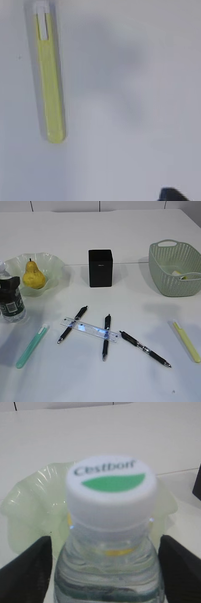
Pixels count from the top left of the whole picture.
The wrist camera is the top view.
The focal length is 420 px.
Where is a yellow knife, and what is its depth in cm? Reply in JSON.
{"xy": [51, 70], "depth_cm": 37.4}
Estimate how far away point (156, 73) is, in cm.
37.5
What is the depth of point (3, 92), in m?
0.39
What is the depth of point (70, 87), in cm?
38.1
